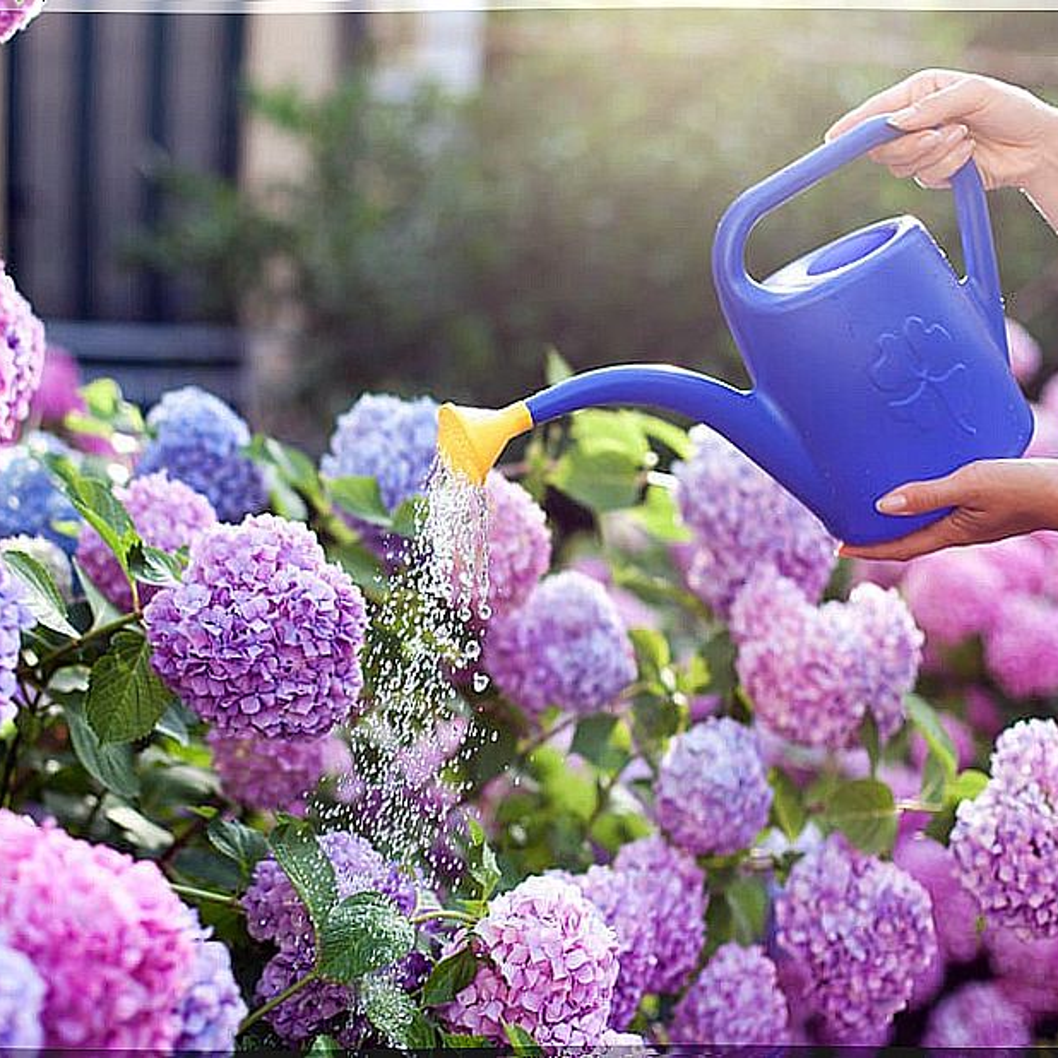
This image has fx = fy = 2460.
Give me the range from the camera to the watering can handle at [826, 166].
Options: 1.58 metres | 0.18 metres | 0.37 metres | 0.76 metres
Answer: 1.58 metres
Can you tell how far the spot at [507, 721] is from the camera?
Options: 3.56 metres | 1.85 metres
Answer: 1.85 metres
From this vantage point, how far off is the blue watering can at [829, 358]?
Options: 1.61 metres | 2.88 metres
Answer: 1.61 metres
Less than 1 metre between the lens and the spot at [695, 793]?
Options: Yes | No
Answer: No
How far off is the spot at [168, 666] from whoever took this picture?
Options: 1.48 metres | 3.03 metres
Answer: 1.48 metres
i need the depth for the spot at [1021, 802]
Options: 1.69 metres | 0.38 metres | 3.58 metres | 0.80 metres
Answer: 1.69 metres
